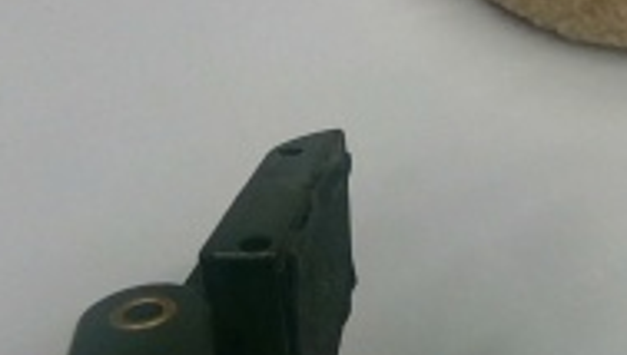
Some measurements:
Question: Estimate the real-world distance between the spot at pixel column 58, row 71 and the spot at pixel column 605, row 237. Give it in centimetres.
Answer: roughly 13.0 centimeters

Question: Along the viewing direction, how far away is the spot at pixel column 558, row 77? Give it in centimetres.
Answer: roughly 17.5 centimeters

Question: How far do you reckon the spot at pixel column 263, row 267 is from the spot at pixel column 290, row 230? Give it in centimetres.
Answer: roughly 0.7 centimeters

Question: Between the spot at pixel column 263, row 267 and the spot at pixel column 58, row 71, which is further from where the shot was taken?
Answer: the spot at pixel column 58, row 71

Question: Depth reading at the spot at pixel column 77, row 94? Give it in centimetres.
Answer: roughly 17.7 centimeters

